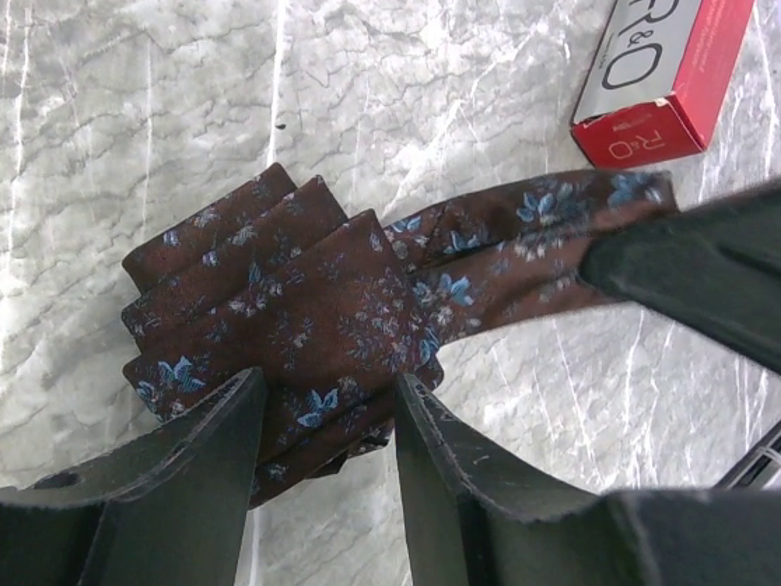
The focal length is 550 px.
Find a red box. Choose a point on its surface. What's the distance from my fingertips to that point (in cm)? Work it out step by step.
Where the fingertips would meet: at (324, 384), depth: about 14.9 cm
Red box: at (651, 99), depth: about 23.6 cm
Forward = object depth - fingertip depth = 23.6 - 14.9 = 8.7 cm
Right of the fingertips: about 13.9 cm
Down from the fingertips: about -11.4 cm
Distance = sqrt(forward^2 + right^2 + down^2) = sqrt(8.7^2 + 13.9^2 + (-11.4)^2) = 20.0 cm
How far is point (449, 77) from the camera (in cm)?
23.1
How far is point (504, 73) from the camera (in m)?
0.248
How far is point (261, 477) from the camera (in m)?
0.155
